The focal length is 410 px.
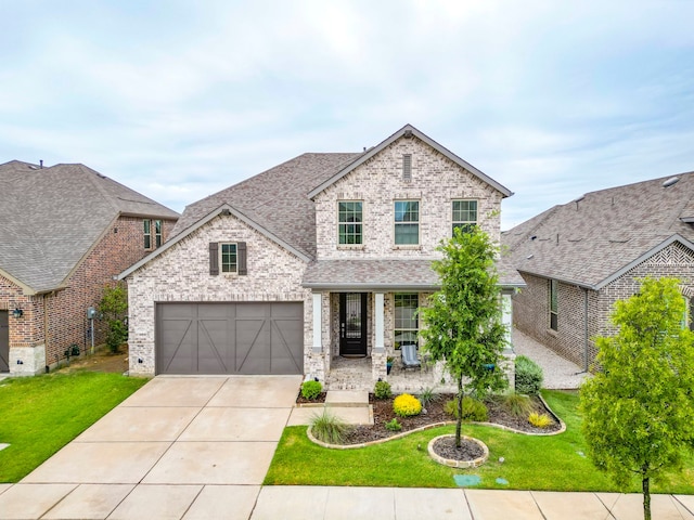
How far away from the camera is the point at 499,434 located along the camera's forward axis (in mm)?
9508

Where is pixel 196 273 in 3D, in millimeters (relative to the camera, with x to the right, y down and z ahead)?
(-5108, 461, 14078)

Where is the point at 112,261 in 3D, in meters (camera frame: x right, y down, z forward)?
(-10.74, 0.07, 18.94)

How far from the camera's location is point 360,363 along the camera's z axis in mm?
14961

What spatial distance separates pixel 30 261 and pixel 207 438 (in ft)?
36.9

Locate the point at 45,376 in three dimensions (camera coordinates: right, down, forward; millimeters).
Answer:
(-10289, 3971, 14102)

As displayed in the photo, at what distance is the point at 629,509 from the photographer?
6.91 metres

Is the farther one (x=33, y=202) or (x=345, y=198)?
(x=33, y=202)

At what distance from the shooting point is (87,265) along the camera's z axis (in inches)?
675

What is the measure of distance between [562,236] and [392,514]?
17.8 m

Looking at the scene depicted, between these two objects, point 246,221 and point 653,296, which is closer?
point 653,296

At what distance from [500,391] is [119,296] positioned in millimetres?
15903

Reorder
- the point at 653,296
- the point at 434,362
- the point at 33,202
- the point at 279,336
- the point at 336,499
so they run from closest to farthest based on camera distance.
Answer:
1. the point at 653,296
2. the point at 336,499
3. the point at 434,362
4. the point at 279,336
5. the point at 33,202

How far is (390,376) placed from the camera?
1355cm

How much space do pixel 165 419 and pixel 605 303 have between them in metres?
14.1

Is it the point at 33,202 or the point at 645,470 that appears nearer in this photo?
the point at 645,470

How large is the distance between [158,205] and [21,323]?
39.6 ft

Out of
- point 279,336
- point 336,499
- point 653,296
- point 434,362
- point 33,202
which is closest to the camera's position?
point 653,296

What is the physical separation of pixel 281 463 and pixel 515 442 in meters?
5.10

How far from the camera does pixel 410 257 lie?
46.8ft

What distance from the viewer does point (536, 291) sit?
1941 cm

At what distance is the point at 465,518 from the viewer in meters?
6.64

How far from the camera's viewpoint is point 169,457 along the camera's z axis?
28.7 ft
